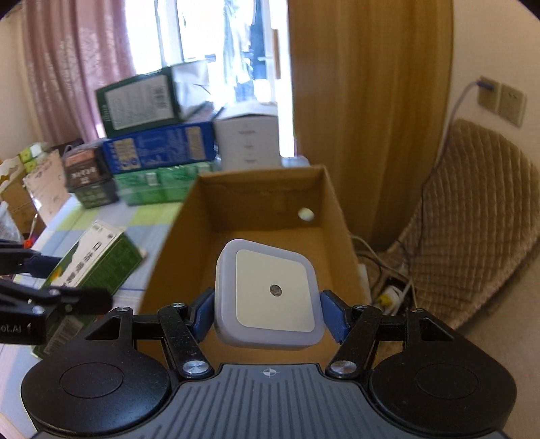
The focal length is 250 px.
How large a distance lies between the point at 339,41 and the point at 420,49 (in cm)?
25.0

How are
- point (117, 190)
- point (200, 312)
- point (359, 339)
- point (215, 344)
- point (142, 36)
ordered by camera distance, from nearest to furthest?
point (359, 339) < point (200, 312) < point (215, 344) < point (117, 190) < point (142, 36)

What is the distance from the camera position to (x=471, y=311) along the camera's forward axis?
44.3 cm

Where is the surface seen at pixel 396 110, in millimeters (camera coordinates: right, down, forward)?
(373, -361, 604)

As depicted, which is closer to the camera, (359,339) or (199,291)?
(359,339)

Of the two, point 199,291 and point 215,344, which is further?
point 199,291

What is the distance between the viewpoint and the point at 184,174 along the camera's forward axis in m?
0.52

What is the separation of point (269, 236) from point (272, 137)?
205mm

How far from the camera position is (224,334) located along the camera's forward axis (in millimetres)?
102

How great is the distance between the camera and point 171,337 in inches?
2.78

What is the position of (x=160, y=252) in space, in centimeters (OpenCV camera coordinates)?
(-12.4, 2.0, 27.2)

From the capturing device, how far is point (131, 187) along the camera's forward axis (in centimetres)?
54.5

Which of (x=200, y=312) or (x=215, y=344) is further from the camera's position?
(x=215, y=344)

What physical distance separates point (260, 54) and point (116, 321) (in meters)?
2.01

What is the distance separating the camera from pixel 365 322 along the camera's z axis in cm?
8.1

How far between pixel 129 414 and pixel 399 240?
3.102 feet

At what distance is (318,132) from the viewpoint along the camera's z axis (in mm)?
659

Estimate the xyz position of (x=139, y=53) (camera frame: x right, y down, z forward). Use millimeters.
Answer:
(-777, -1094, 1093)

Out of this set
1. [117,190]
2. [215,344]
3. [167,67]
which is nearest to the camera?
[215,344]

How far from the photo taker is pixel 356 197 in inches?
31.76

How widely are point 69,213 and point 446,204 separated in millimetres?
1111

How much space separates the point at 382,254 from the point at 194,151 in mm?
720

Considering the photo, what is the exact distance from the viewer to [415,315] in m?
0.08
